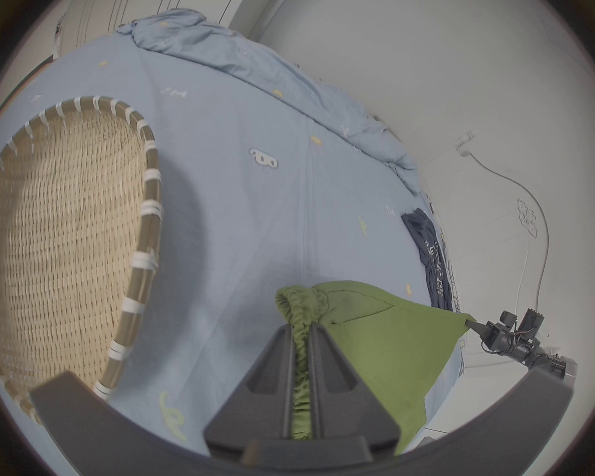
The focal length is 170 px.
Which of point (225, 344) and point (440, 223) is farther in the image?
point (440, 223)

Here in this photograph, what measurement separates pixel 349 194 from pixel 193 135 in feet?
1.060

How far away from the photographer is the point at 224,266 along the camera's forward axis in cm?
17.0

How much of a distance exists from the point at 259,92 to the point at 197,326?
50.1 cm

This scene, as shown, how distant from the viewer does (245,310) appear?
165mm

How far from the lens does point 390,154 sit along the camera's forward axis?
24.62 inches

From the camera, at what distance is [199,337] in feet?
0.429

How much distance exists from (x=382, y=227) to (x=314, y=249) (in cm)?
25.1

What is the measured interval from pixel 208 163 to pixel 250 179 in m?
0.063

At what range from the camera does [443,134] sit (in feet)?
3.157

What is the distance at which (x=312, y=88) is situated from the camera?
1.368 ft

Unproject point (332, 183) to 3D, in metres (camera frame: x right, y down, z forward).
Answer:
(0.075, -0.117, 0.347)

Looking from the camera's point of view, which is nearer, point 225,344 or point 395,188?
point 225,344

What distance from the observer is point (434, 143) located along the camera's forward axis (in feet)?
3.319

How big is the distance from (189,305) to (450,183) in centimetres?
139.9

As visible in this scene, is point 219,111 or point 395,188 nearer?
point 219,111

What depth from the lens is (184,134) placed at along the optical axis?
194mm

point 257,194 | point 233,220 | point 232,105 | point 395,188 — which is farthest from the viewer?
point 395,188

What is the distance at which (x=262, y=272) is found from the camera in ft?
0.627

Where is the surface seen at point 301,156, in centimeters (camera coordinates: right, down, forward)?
(0.8, -16.4, 32.2)

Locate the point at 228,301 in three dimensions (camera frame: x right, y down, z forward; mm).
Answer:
(-71, 64, 159)

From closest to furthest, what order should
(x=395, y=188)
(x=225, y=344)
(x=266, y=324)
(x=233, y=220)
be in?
1. (x=225, y=344)
2. (x=266, y=324)
3. (x=233, y=220)
4. (x=395, y=188)

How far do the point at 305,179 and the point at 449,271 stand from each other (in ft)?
3.209
